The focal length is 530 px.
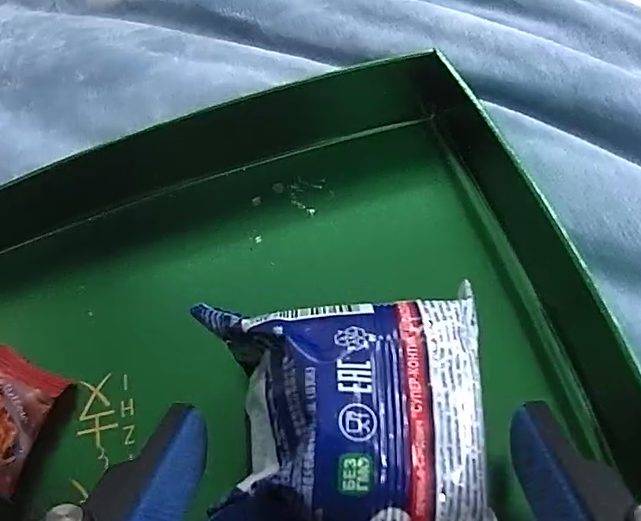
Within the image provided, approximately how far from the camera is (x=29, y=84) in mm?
283

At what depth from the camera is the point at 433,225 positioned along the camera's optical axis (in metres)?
0.18

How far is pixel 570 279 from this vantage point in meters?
0.13

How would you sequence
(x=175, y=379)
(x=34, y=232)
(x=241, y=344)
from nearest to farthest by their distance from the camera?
1. (x=241, y=344)
2. (x=175, y=379)
3. (x=34, y=232)

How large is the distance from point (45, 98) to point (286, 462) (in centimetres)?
26.4

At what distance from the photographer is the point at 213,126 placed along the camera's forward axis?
7.60 inches

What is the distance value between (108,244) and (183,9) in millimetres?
183

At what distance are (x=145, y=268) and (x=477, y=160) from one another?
0.12m

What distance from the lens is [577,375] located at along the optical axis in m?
0.14

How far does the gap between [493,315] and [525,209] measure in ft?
0.11

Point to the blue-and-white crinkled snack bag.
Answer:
[375, 418]

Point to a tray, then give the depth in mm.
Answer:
(495, 143), 158 mm

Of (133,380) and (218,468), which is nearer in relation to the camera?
(218,468)

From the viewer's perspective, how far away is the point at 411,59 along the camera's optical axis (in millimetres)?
188

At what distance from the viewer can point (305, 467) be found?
3.83 inches

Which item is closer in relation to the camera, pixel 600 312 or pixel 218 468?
pixel 600 312

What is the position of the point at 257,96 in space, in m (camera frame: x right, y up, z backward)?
(-0.024, 0.060, -0.188)

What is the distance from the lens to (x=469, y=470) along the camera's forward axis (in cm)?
9.9

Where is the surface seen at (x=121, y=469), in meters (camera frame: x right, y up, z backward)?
(-0.038, -0.039, -0.089)
